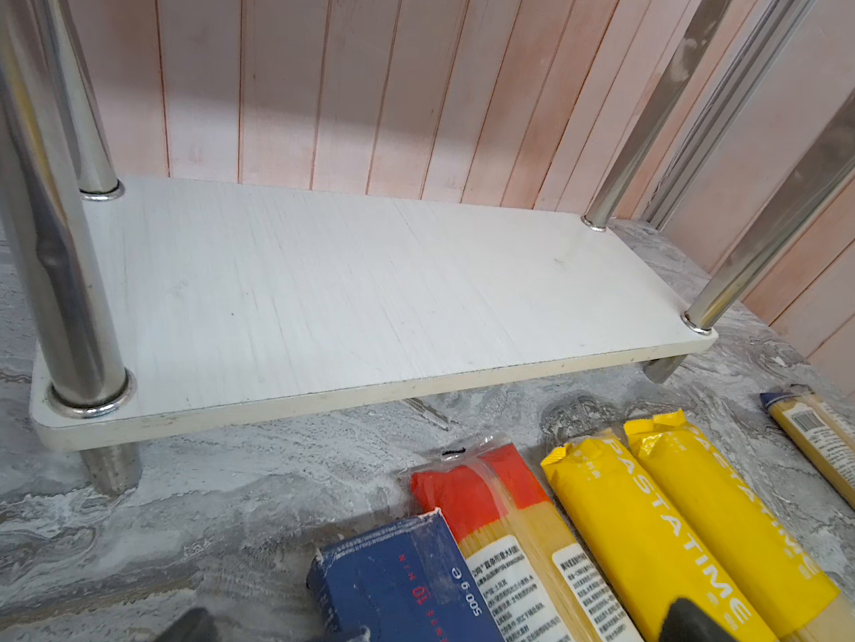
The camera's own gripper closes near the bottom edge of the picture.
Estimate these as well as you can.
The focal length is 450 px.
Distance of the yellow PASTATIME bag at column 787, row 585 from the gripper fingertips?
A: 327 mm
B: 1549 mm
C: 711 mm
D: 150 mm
A: 327 mm
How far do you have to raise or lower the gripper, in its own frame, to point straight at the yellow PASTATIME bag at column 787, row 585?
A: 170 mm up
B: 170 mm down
B: 170 mm down
